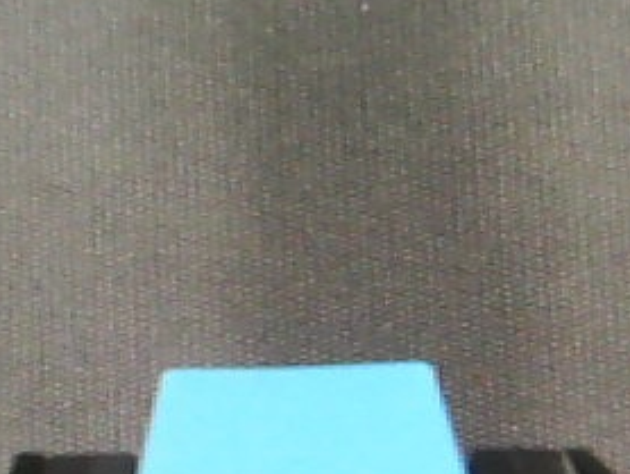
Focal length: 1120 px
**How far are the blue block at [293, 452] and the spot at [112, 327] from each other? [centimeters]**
15.4 cm

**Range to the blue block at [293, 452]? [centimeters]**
9.3 cm

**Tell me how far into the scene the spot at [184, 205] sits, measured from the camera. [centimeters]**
24.3 cm

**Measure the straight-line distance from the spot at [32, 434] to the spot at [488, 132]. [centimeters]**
11.7 cm

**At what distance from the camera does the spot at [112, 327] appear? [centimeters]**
24.1 cm

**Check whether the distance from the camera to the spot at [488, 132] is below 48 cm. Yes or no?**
yes

